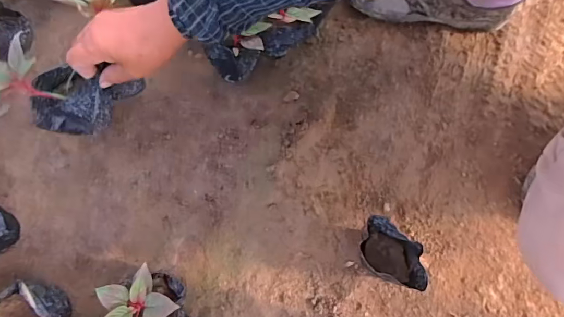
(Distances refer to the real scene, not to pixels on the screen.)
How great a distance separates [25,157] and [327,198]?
0.434 m

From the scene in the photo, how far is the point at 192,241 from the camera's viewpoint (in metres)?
0.512

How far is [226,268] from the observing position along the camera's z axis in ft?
1.665

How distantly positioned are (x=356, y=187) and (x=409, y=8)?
293 millimetres

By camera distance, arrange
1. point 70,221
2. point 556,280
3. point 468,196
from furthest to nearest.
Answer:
point 468,196 > point 70,221 > point 556,280

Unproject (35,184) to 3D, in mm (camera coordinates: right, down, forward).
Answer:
(-343, 36, 514)

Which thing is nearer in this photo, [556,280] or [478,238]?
[556,280]

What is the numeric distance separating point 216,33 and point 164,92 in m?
0.221

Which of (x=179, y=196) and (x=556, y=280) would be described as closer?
(x=556, y=280)

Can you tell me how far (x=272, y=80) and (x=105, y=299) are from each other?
0.377m

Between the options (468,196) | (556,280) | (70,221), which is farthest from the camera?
(468,196)

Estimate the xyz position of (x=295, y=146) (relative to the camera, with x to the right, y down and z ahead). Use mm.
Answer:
(19, -17, 552)

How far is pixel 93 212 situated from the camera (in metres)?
0.513

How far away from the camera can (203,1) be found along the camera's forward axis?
0.372 meters

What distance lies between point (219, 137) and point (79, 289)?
27.7cm

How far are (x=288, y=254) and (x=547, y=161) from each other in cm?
30.8

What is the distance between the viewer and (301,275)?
0.515 meters

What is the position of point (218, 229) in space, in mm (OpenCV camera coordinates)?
(-87, 96, 515)

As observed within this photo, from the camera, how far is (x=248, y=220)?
0.528 m

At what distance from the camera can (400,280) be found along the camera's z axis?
1.559ft

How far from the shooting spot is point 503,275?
1.750 ft

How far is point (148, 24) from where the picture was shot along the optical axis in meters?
0.400
